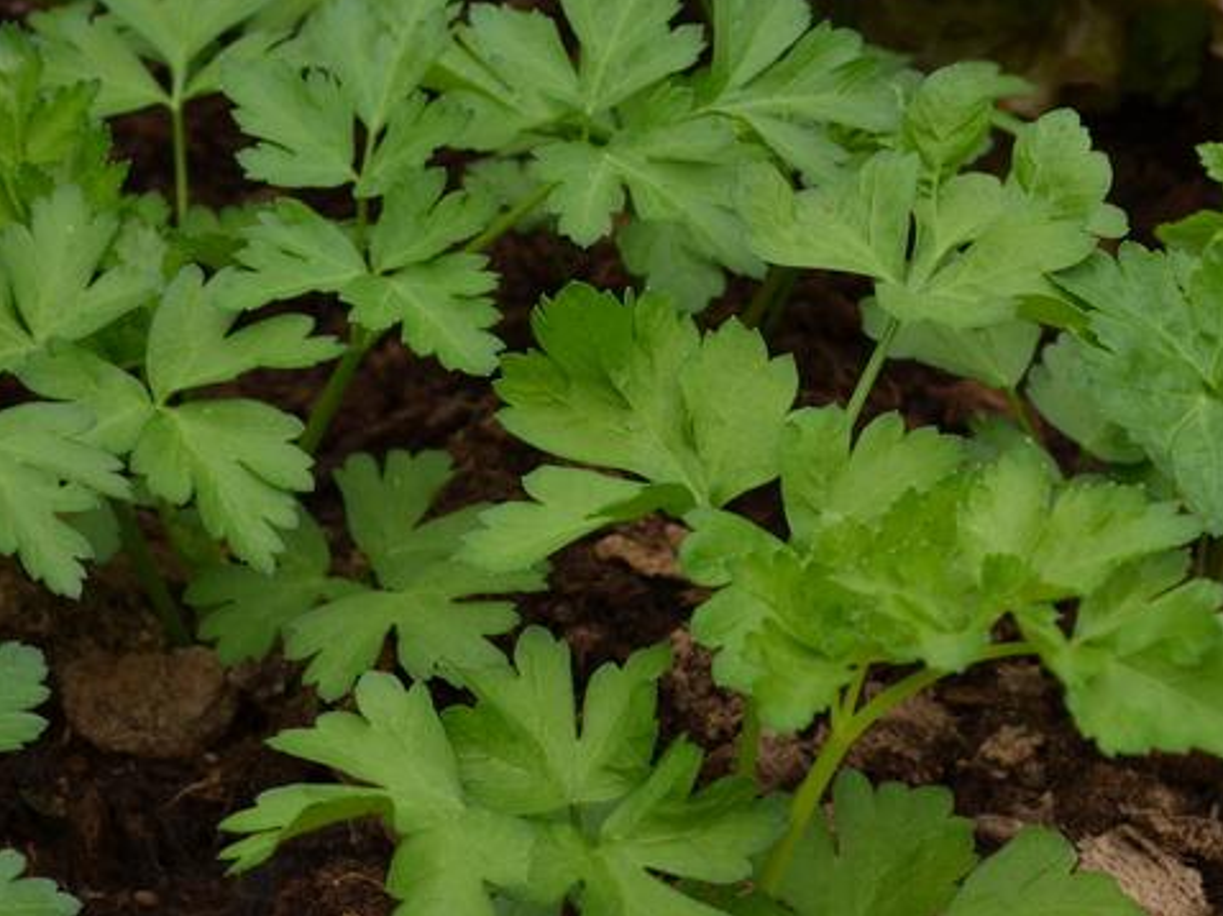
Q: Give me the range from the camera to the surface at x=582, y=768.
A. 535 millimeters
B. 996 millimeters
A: A.
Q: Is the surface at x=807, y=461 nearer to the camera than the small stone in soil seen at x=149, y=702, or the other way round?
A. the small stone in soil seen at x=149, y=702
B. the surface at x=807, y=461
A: B.
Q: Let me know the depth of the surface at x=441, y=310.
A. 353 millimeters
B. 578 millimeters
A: B.
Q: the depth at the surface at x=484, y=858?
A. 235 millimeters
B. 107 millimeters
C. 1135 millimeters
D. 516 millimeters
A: D.
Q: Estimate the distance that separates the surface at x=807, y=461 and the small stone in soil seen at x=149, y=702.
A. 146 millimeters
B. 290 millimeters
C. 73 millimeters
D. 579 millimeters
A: A.
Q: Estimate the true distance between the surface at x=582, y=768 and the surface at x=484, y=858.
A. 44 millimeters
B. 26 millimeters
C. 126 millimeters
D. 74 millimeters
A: B.
